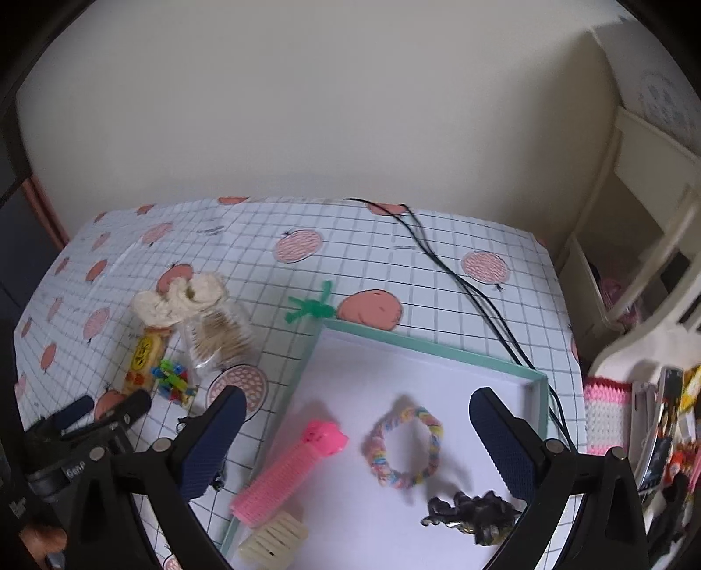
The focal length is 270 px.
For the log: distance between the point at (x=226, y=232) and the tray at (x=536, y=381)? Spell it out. forty-six centimetres
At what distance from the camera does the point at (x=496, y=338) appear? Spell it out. twenty-six centimetres
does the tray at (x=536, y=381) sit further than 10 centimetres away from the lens yes
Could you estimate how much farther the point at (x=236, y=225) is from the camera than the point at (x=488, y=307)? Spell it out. eleven centimetres
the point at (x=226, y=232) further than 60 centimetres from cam no
